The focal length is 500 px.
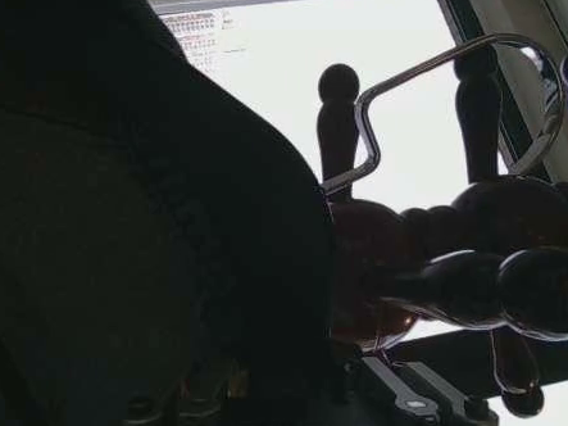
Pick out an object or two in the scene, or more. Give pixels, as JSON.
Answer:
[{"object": "jacket", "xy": [55, 249]}, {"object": "hook", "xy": [464, 81]}]

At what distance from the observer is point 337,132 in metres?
0.332

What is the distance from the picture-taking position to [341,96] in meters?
0.346

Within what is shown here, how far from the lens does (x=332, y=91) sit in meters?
0.345

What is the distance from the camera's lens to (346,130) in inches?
13.14
